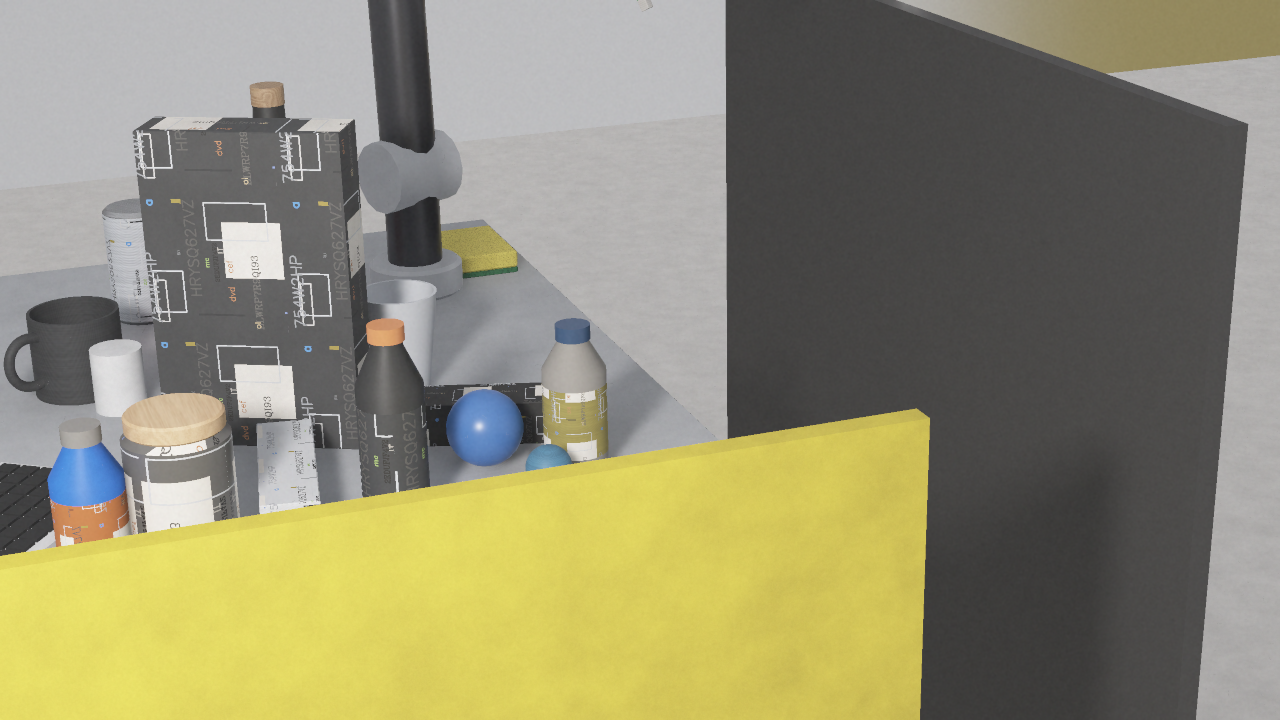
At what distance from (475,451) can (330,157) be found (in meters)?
0.276

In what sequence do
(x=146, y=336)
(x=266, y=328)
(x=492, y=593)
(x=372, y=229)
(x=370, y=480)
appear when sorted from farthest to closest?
(x=372, y=229) → (x=146, y=336) → (x=266, y=328) → (x=370, y=480) → (x=492, y=593)

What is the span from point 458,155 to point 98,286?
439 mm

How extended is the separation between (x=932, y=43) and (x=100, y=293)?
0.943 metres

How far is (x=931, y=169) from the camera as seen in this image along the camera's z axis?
79.98 inches

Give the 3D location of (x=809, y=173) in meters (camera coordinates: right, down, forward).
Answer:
(0.196, -0.216, 2.317)

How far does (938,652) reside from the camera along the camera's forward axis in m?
2.169

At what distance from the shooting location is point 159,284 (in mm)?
1744

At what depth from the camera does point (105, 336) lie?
1886 mm

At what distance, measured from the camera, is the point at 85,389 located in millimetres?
1887

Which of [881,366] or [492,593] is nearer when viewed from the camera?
[492,593]

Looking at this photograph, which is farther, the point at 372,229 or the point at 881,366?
the point at 372,229

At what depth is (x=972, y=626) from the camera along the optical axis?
2085 mm

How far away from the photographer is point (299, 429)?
1722mm

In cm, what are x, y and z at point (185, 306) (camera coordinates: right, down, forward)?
(-39.7, -4.7, 174.8)

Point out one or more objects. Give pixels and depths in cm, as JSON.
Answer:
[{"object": "box", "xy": [286, 466], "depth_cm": 164.7}, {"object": "jar", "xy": [178, 462], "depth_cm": 149.2}]

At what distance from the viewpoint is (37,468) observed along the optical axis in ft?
5.599

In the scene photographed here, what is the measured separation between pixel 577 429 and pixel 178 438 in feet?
1.165
